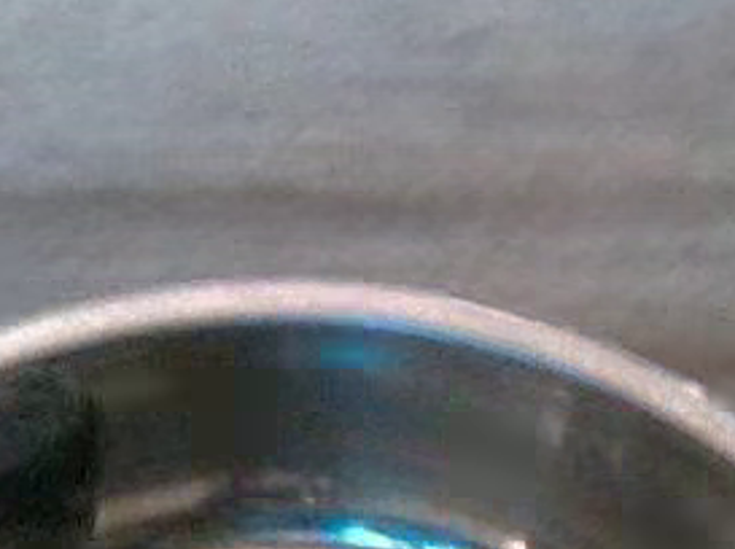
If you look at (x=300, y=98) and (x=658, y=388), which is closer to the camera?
(x=658, y=388)

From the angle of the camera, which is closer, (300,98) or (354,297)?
(354,297)

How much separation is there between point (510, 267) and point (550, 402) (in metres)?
0.026

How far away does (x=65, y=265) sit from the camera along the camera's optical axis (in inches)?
5.90

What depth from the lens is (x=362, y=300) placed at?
0.435 feet

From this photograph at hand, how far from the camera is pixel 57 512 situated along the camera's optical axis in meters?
0.084

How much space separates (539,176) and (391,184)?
22 mm

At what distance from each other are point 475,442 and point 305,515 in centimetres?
2.3

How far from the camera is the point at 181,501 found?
0.131m

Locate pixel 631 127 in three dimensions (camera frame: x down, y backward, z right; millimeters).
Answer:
(-22, -168, 40)

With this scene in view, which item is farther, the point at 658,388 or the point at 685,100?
the point at 685,100

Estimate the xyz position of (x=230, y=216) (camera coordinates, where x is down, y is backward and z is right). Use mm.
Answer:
(-8, -155, -20)

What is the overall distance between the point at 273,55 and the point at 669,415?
0.299 feet

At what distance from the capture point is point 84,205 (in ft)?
0.519

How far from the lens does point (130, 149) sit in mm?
165

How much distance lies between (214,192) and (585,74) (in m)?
0.063

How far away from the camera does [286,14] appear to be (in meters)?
0.185

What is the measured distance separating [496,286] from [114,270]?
0.052 m

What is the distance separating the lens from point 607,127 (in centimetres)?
16.8

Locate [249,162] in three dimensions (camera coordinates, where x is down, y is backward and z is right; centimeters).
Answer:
(-1.7, -16.3, -1.8)

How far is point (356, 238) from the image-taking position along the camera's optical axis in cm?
15.1
